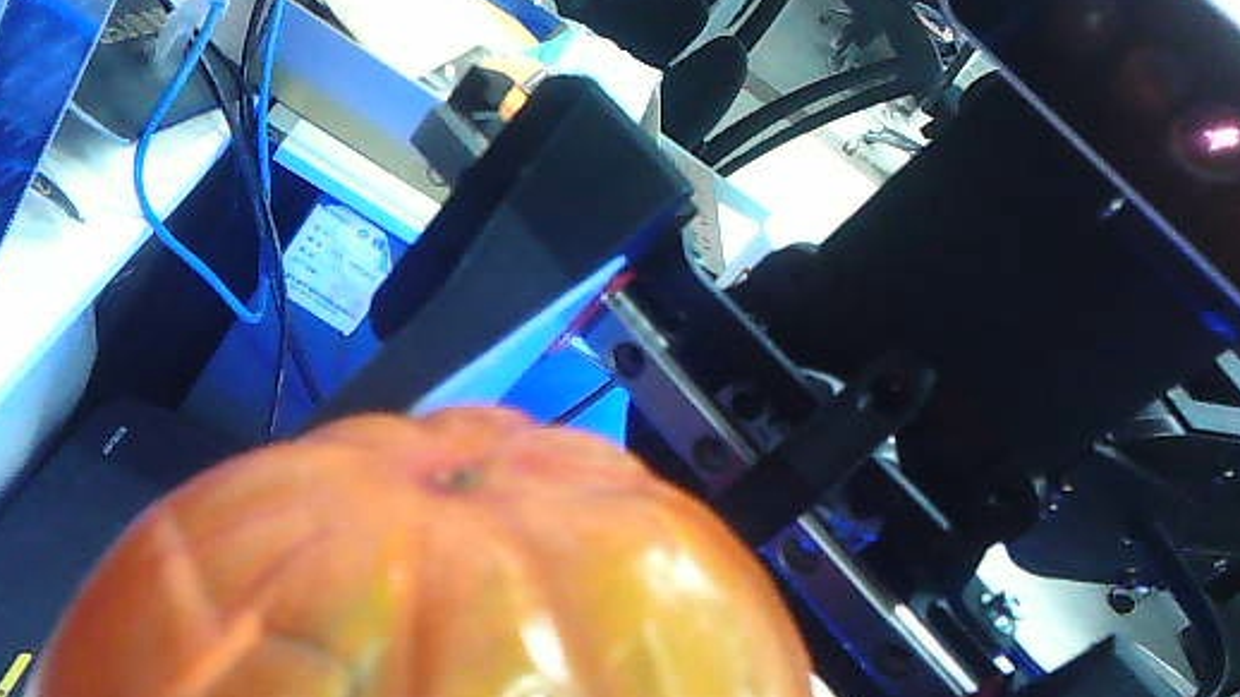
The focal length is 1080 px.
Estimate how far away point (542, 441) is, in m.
0.102
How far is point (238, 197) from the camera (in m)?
0.710
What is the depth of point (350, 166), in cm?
73.5
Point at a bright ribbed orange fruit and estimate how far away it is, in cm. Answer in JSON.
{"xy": [444, 640], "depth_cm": 7.9}
